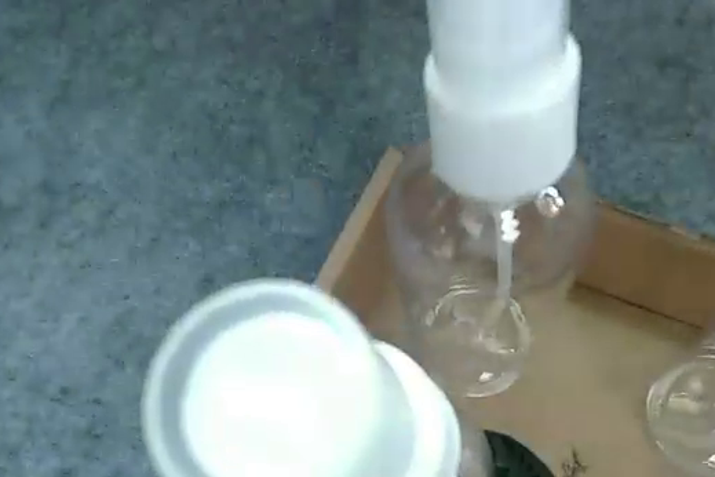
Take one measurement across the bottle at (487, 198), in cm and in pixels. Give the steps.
Actual size: about 3.9 cm
Opposite edges: (387, 198), (591, 198)
Size in the image = 591 - 387 = 204 px
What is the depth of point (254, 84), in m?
0.243
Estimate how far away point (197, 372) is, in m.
0.060
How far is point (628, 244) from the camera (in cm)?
17.4
